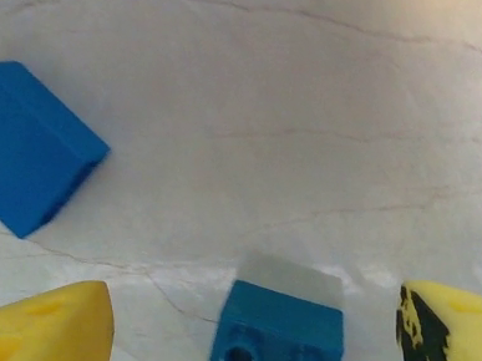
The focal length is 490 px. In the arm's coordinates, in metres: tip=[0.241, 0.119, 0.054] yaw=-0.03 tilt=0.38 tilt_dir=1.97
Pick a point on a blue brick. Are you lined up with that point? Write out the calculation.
Blue brick: at (9, 140)
Spot straight below the gripper: (278, 232)
Offset right in the picture ≈ -0.070 m
Offset up in the picture ≈ 0.026 m
Picture right, in the arm's axes = (cos(yaw), sin(yaw)) = (cos(-0.03), sin(-0.03)) = (1.000, -0.030)
Picture up, in the arm's axes = (-sin(yaw), cos(yaw)) = (0.030, 1.000)
Move = offset right * picture right + offset up * picture up = -0.070 * (1.000, -0.030) + 0.026 * (0.030, 1.000) = (-0.069, 0.028) m
New position = tip + move = (0.241, 0.119) + (-0.069, 0.028) = (0.172, 0.147) m
Distance to move = sqrt((-0.069)^2 + 0.028^2) = 0.074 m
Lined up (within 0.02 m)? 0.074 >= 0.02, so no
